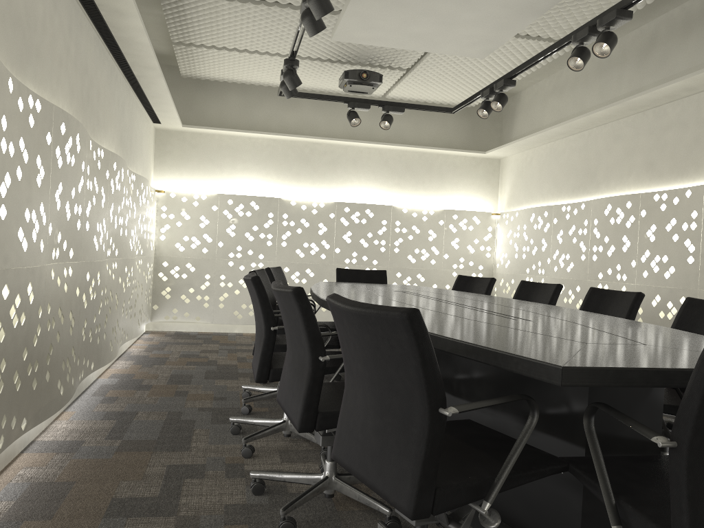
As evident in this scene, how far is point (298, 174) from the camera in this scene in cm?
639

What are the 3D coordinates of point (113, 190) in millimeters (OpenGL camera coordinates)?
(-1475, 453, -3775)

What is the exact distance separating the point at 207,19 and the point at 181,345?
2674mm

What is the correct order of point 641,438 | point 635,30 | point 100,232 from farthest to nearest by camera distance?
point 635,30, point 100,232, point 641,438

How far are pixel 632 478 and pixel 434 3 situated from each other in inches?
98.0

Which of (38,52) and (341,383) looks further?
(38,52)

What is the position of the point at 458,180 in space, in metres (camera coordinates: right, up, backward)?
(1.18, 0.92, -6.73)

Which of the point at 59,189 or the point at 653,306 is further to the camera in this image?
the point at 653,306

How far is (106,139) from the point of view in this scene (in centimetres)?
379

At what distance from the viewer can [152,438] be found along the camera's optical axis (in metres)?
2.72

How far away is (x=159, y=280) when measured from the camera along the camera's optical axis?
600 cm

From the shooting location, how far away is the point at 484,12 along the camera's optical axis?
3.16m

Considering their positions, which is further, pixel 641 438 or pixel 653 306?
pixel 653 306

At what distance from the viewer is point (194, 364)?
449 cm

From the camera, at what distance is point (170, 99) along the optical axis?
4.83m

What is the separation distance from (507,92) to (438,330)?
5.31m

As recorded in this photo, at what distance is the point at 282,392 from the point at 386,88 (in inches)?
172

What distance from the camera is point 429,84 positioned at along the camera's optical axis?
18.8 ft

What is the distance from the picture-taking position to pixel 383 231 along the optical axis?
6.43 meters

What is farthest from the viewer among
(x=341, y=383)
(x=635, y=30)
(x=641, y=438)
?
(x=635, y=30)

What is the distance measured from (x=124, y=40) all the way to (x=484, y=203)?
14.3 feet

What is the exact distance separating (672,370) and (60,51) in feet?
8.96

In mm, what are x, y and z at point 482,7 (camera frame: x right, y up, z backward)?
(665, 1304, -3097)
